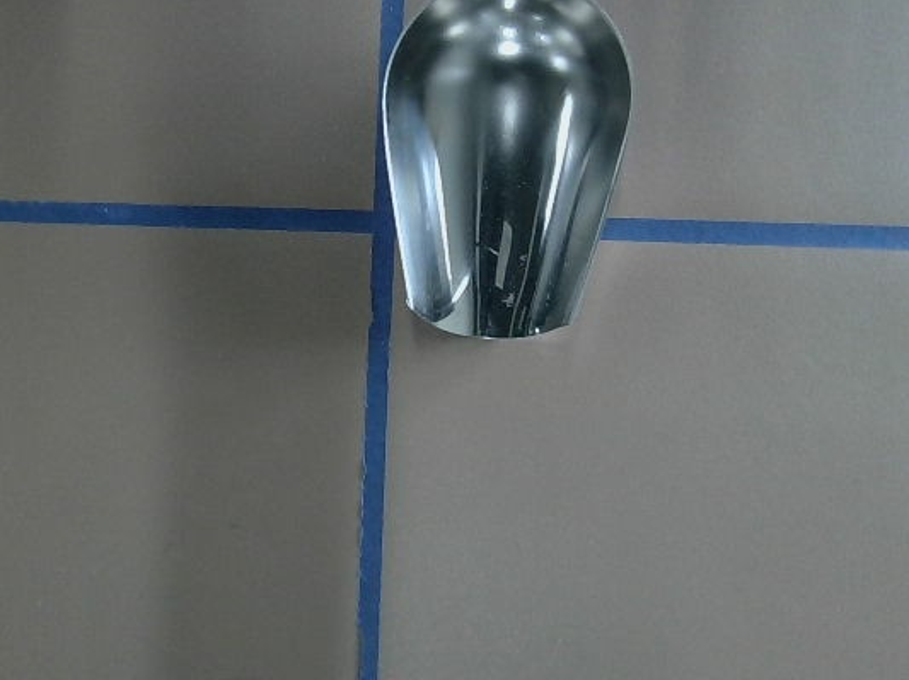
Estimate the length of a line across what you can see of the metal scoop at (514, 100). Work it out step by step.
Real span ~ 9.6 cm
Opposite edges: (381, 100), (630, 100)
Span in pixels = 630 - 381 = 249 px
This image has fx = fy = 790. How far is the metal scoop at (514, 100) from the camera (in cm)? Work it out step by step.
Depth = focal length * real span / span in pixels = 790 * 9.6 / 249 = 30.5 cm
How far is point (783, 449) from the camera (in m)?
0.341
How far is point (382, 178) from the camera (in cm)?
35.1
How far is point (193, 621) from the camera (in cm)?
35.6
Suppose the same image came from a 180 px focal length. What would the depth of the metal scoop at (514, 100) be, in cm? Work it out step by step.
Depth = focal length * real span / span in pixels = 180 * 9.6 / 249 = 6.9 cm
